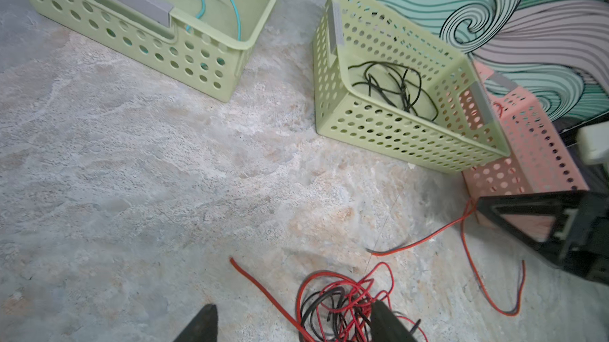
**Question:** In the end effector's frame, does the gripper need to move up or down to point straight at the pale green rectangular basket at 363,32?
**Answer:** Move the gripper up.

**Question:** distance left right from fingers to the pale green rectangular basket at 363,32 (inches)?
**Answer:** Best guess: 4.6 in right.

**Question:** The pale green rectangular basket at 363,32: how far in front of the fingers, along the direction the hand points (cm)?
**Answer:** About 38.7 cm along the axis.

